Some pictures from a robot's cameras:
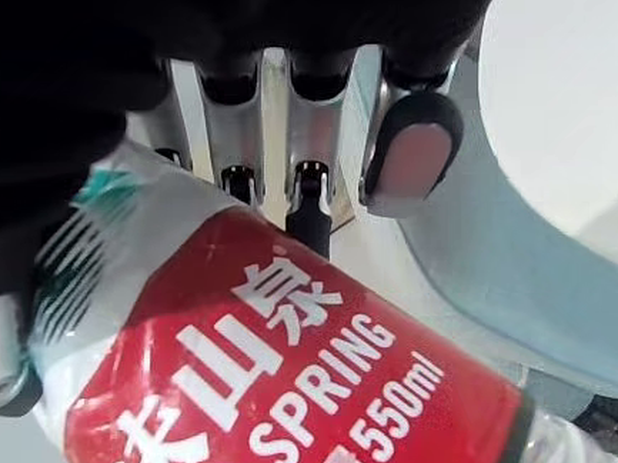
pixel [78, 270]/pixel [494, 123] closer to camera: pixel [78, 270]
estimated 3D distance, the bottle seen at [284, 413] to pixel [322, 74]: 3.3 inches
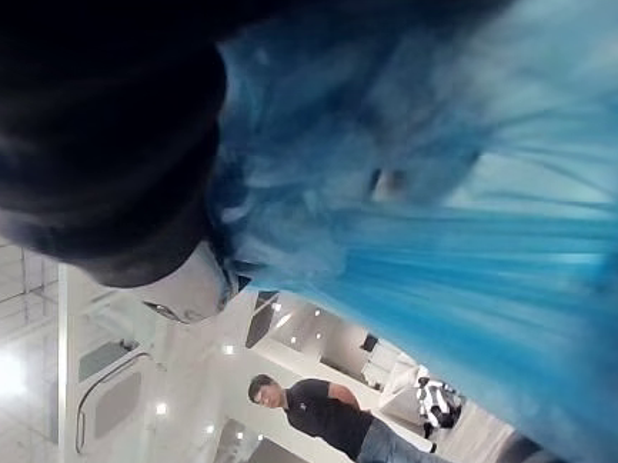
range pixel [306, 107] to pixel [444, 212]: 1.0 inches
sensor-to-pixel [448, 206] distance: 2.7 inches
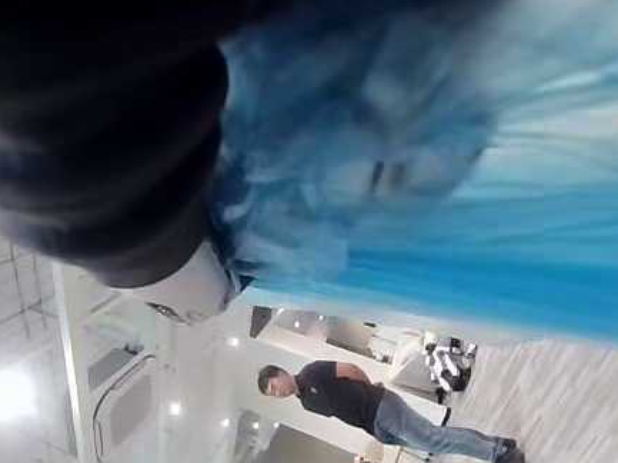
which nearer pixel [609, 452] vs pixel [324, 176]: pixel [324, 176]
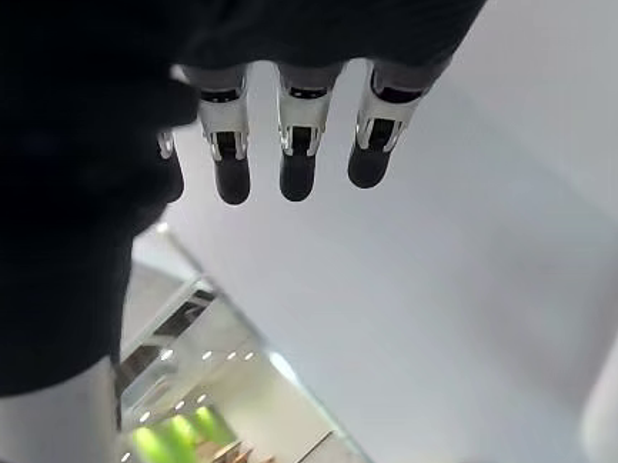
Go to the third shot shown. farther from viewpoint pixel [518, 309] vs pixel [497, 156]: pixel [518, 309]
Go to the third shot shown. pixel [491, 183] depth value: 4.3 inches
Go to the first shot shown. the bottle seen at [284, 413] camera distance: 2.7 inches
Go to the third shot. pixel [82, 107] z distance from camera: 2.0 inches
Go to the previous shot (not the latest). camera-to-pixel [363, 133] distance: 3.6 inches
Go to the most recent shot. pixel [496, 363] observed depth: 42.4 inches
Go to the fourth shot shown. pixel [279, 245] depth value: 47.5 inches
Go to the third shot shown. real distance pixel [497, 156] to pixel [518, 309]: 3.0 inches
